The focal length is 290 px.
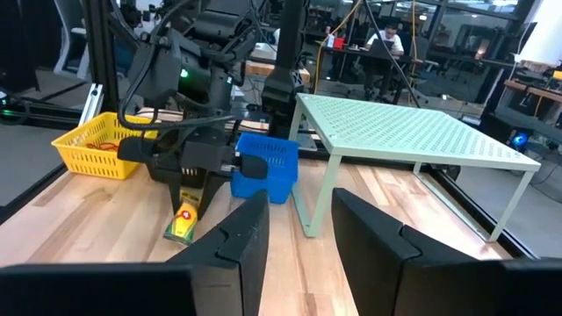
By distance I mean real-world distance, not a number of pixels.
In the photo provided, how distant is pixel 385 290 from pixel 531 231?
106.87 inches

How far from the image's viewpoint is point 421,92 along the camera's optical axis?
170.10 inches

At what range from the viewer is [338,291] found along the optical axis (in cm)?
34.1

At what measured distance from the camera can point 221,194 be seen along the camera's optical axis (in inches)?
18.78

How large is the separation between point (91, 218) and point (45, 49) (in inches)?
142.73

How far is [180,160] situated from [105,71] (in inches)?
13.83

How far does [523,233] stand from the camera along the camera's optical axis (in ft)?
6.578

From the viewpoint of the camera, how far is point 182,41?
298 millimetres

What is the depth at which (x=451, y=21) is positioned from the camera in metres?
3.897

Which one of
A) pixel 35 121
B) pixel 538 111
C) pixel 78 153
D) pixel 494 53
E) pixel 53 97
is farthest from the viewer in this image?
pixel 494 53

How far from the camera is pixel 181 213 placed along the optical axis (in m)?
0.371

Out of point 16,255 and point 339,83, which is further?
point 339,83

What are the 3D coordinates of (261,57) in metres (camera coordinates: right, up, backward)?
(-0.107, 0.561, -1.630)

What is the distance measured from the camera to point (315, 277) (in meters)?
0.354

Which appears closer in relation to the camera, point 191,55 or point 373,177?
point 191,55

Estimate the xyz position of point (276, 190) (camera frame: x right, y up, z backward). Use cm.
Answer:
(-0.6, -5.5, -46.1)

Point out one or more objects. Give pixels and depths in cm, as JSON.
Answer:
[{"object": "packet", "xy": [182, 221], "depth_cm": 36.5}]

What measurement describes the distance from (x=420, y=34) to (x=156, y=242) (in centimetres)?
464.9
